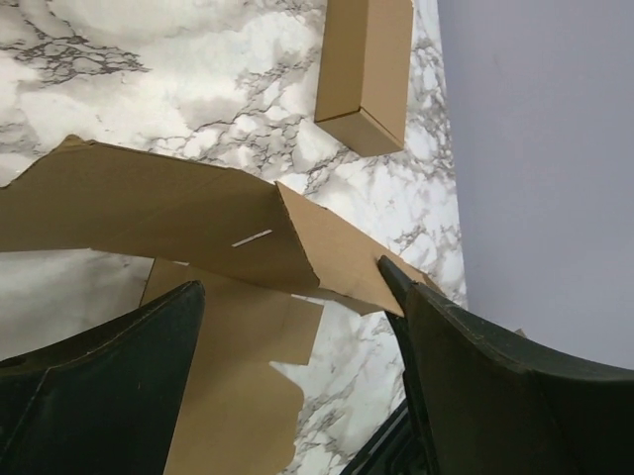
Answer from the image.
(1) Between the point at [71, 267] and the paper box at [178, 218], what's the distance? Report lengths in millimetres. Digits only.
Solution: 77
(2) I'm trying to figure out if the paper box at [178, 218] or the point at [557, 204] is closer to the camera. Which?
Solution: paper box at [178, 218]
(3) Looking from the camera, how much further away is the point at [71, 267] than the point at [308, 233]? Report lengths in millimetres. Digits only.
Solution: 54
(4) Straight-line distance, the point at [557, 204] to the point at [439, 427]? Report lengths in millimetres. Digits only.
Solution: 651
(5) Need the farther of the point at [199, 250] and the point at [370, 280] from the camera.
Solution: point at [199, 250]
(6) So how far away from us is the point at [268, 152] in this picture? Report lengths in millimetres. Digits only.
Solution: 326
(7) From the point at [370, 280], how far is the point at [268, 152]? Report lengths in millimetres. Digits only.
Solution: 183
